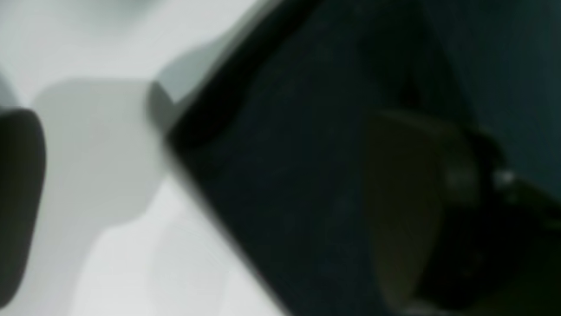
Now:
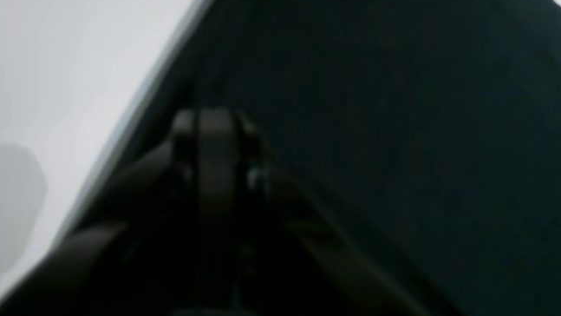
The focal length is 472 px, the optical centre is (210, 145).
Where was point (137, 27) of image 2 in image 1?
[161, 206]
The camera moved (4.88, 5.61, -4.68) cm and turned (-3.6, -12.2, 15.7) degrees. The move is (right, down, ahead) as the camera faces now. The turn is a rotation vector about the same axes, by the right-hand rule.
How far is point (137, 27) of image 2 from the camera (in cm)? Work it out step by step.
Same point in image 1: (161, 206)
Lens distortion: small
Corrected for the turn = (161, 206) rotated by (3.6, 12.2, -15.7) degrees = (275, 174)
Parallax in y = 174 − 27 = 147 px
Pixels from centre = 174 − 145 = 29 px
Depth = (focal length × move down − pixels from centre × move ahead) ÷ parallax = (472 × 5.61 − 29 × (-4.68)) ÷ 147 = (2647.92 − (-135.72)) ÷ 147 = 2783.64 ÷ 147 = 18.9 cm
